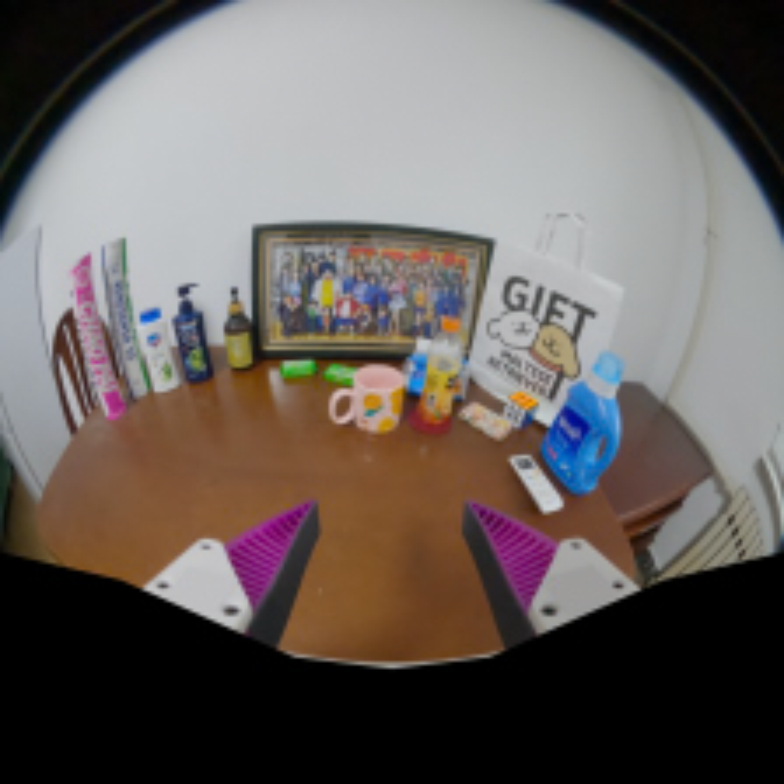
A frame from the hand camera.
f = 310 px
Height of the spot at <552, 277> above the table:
12.4 in
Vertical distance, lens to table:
15.2 in
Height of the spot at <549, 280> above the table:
12.1 in
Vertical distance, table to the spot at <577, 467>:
2.1 in
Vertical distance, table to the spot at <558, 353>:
6.7 in
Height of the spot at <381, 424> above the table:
0.8 in
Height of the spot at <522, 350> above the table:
5.4 in
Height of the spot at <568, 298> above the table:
11.2 in
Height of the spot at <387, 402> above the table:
2.8 in
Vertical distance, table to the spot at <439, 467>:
0.0 in
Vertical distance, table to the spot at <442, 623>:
0.0 in
